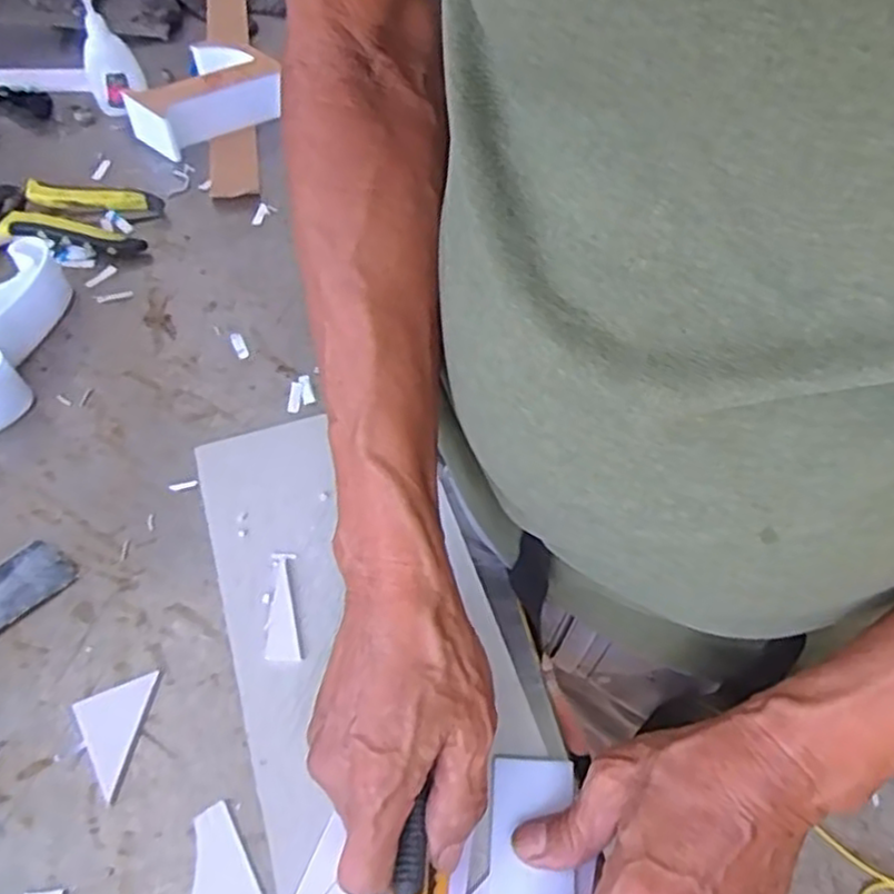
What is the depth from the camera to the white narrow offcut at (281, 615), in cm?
42.0
